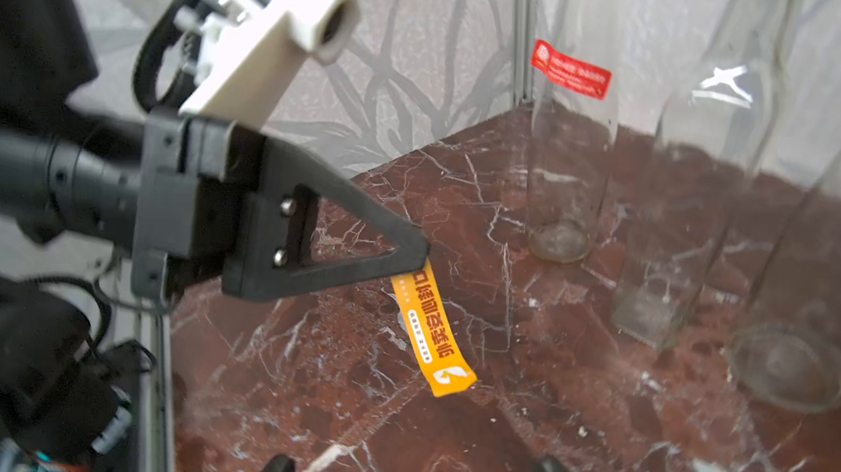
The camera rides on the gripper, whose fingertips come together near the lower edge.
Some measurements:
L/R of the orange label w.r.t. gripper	right
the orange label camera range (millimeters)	177
